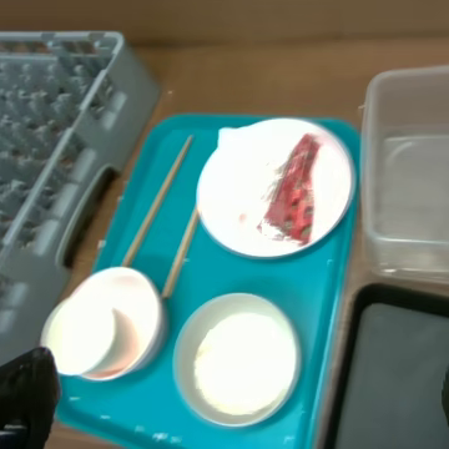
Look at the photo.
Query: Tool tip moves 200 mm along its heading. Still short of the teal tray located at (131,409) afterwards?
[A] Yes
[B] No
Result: A
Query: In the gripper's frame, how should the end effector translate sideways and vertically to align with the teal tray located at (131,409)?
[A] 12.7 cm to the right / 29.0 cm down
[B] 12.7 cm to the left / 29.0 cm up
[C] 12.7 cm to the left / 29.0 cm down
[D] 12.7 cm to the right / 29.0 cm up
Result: C
